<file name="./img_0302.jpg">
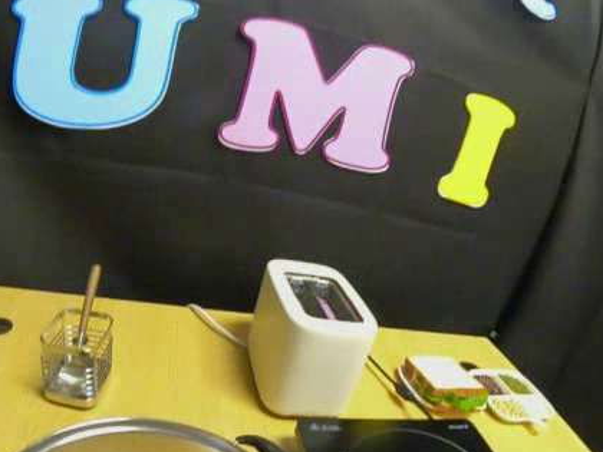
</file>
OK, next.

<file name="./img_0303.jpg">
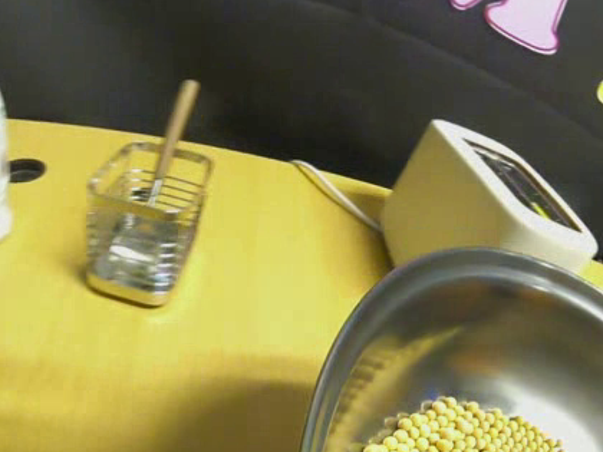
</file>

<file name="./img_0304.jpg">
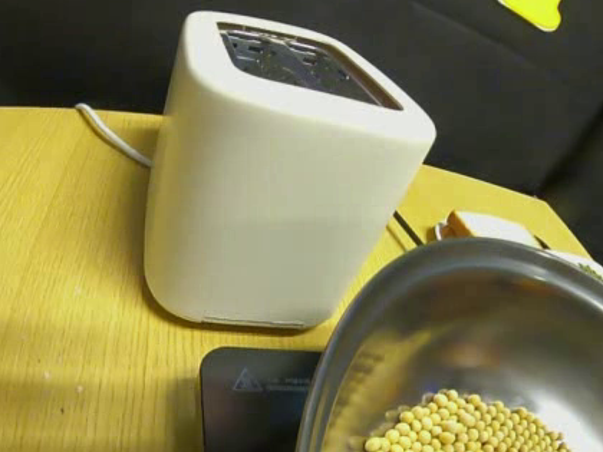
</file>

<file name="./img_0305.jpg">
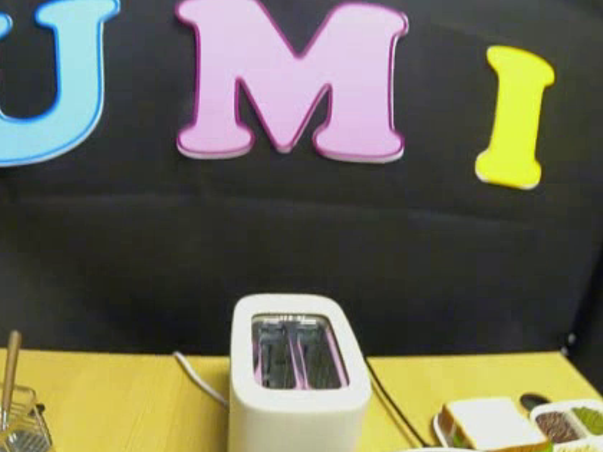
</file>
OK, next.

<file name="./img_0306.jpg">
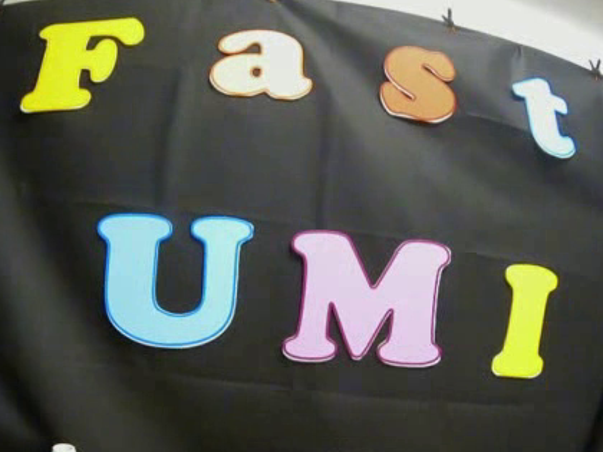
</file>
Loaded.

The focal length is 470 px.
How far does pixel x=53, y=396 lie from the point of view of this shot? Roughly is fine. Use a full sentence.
The estimated depth of pixel x=53, y=396 from the camera is 86 centimeters.
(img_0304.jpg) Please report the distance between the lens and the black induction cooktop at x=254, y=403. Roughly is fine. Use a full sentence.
The estimated depth of the black induction cooktop at x=254, y=403 from the camera is 18 centimeters.
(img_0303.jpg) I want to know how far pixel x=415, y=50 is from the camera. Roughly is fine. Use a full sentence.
Along the camera's viewing axis, pixel x=415, y=50 is 66 centimeters out.
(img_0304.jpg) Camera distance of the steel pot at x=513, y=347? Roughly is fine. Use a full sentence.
Measured from the camera, the steel pot at x=513, y=347 is 22 centimeters away.
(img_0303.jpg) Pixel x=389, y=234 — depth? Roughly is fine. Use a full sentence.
Pixel x=389, y=234 has a depth from the camera of 53 centimeters.
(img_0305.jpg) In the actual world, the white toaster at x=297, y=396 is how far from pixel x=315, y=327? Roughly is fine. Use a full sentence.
distance from the white toaster at x=297, y=396 to pixel x=315, y=327 is roughly 14 centimeters
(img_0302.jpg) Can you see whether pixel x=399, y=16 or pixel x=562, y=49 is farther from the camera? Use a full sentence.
From the camera's viewpoint, the farther of pixel x=399, y=16 and pixel x=562, y=49 is pixel x=562, y=49.
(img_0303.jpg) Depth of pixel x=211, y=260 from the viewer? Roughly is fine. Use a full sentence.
Pixel x=211, y=260 lies at roughly 41 centimeters from the camera.
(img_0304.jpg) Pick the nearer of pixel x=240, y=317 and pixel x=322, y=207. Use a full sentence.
Weighing pixel x=240, y=317 against pixel x=322, y=207 for camera distance, the nearer is pixel x=322, y=207.
